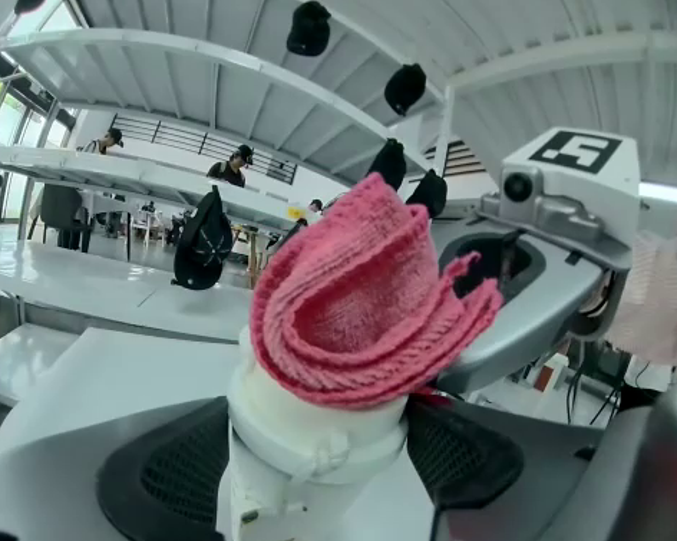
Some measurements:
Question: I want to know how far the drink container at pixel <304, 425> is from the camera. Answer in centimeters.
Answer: Roughly 5.4 centimeters.

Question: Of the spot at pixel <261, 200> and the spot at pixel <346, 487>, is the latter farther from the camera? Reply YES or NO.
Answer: NO.

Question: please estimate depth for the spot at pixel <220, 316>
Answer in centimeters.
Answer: Roughly 62.9 centimeters.

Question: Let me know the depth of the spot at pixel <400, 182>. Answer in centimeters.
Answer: Roughly 74.8 centimeters.

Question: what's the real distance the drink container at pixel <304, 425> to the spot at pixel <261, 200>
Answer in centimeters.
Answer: Roughly 62.2 centimeters.

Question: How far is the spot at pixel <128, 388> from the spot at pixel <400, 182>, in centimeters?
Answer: Roughly 88.9 centimeters.

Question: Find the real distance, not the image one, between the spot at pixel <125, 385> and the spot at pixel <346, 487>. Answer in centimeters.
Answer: Roughly 34.0 centimeters.

